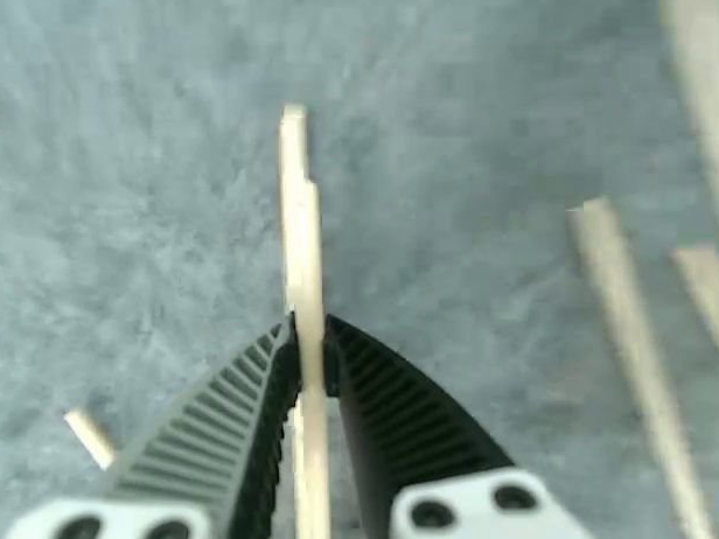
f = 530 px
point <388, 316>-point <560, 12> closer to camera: point <560, 12>
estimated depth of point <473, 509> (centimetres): 7.1
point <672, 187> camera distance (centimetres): 11.9
